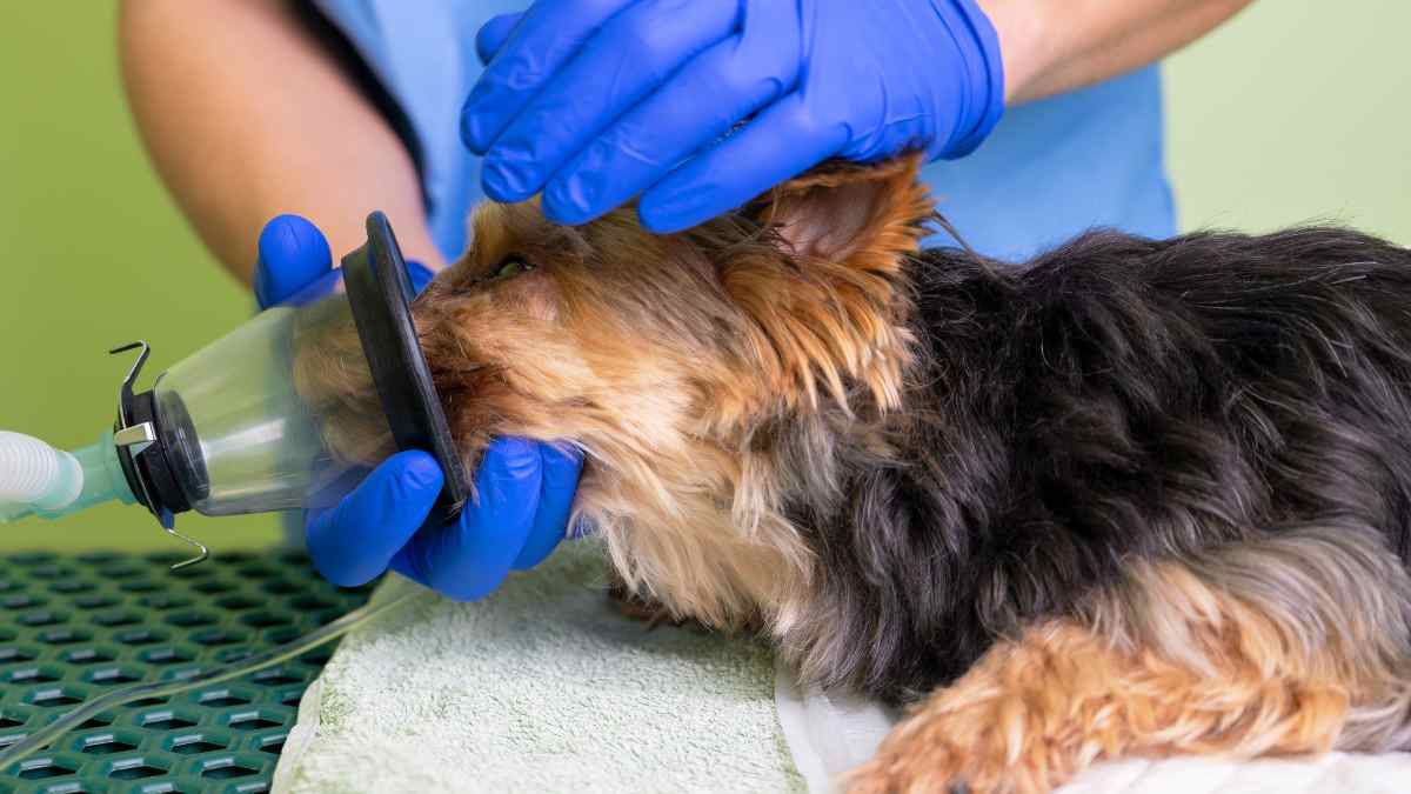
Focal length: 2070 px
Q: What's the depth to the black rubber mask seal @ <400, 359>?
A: 58.3 cm.
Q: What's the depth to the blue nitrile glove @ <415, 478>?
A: 62.0 cm.
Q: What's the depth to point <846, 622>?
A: 64.8 cm.
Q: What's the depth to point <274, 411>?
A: 62.4 cm.
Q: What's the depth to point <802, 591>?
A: 66.1 cm.
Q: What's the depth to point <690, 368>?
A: 64.0 cm.
